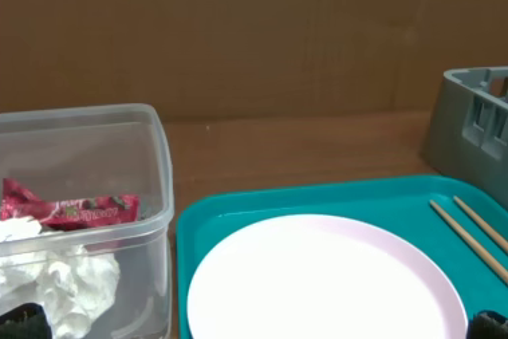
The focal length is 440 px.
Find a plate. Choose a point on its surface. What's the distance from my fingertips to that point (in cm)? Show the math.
Where the fingertips would meet: pixel (255, 328), depth ≈ 9.5 cm
Plate: pixel (329, 318), depth ≈ 30.2 cm
Forward = object depth − fingertip depth = 30.2 − 9.5 = 20.7 cm
Right of the fingertips ≈ 4.9 cm
Down from the fingertips ≈ 6.6 cm
Distance = √(forward² + right² + down²) = √(20.7² + 4.9² + 6.6²) = 22.3 cm
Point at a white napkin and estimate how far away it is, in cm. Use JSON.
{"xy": [60, 279], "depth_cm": 23.1}
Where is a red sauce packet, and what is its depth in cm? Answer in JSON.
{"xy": [66, 215], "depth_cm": 34.2}
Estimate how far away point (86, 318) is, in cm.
24.7
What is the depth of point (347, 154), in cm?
53.4
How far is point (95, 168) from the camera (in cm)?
38.8
